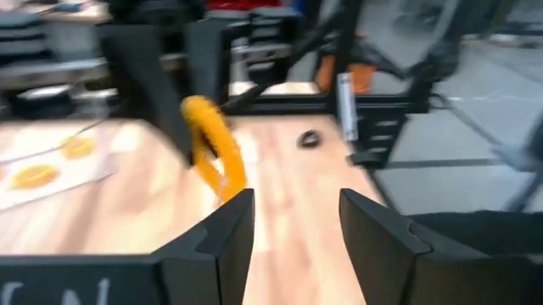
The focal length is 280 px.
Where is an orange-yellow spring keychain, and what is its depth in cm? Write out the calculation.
Position in the image: (200, 113)
Edges: (193, 156), (232, 136)
Size in the image = sqrt((232 - 193)**2 + (156 - 136)**2) = 44 px
True size ~ 2.1 cm
Distance = focal length * true size / size in the image = 280 * 2.1 / 44 = 13.4 cm
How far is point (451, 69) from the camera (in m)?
0.629
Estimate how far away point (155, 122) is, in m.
0.146
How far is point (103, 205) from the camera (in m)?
0.416
